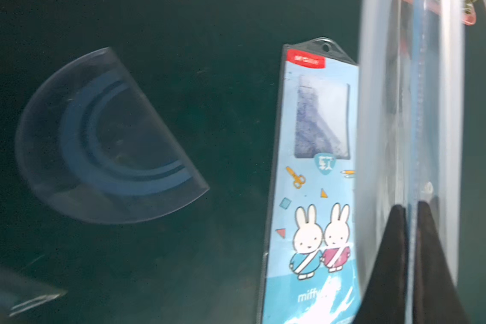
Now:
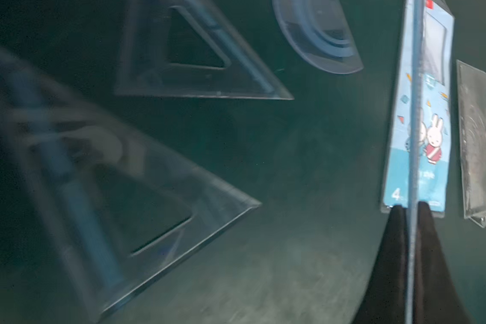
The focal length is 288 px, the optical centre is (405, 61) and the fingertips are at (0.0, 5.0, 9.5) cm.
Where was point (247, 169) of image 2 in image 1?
out of view
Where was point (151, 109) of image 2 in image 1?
out of view
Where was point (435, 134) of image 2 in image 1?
[337, 230]
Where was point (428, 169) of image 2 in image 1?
[329, 281]
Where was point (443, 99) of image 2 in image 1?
[347, 178]
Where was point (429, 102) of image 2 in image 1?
[325, 192]
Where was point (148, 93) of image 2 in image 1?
out of view
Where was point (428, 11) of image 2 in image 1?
[318, 73]
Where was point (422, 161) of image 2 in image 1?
[319, 276]
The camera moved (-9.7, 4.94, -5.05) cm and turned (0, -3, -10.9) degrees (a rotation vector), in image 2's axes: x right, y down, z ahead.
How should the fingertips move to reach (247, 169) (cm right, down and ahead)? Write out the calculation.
Same point in image 1: out of view, so can't triangulate
Depth: about 17.0 cm
Right of the camera: about -9.4 cm
Down from the camera: about 6.0 cm
From the fingertips = (right, down, depth) - fingertips = (-9.4, 6.0, 17.0) - (0.0, 5.0, 9.5) = (-9.4, 1.0, 7.5) cm
Between the fingers? no
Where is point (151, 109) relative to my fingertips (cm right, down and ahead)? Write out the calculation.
Same point in image 1: out of view, so can't triangulate
Depth: about 14.3 cm
Right of the camera = (x - centre x) * depth / focal length = (151 - 405) * 14.3 / 288 = -12.6 cm
Down from the camera = (y - centre y) * depth / focal length = (109 - 61) * 14.3 / 288 = 2.4 cm
From the fingertips = (right, down, depth) - fingertips = (-12.6, 2.4, 14.3) - (0.0, 5.0, 9.5) = (-12.6, -2.6, 4.8) cm
Between the fingers? no
